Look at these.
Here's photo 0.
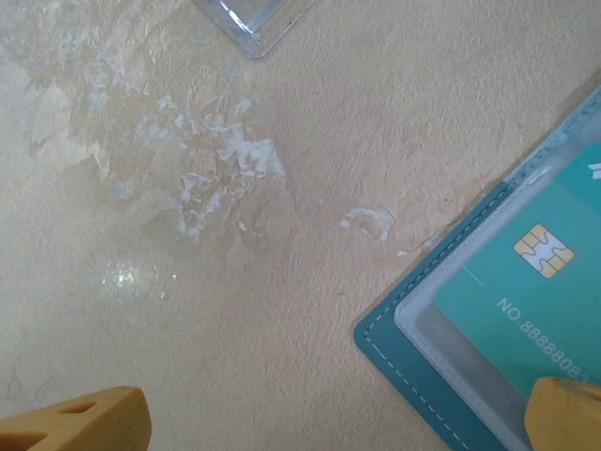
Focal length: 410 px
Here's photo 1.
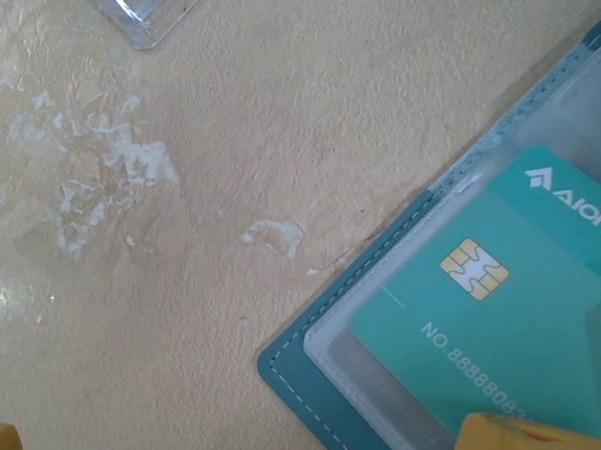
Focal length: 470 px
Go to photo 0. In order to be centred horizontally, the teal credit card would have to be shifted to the left.
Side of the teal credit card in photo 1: right.
